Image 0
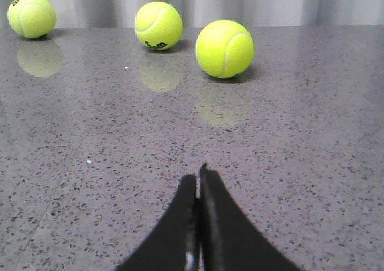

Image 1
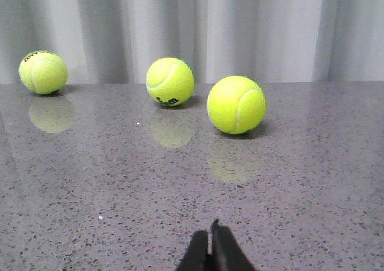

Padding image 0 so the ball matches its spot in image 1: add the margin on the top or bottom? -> top
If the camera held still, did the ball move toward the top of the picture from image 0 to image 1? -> no
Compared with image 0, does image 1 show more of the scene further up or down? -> up
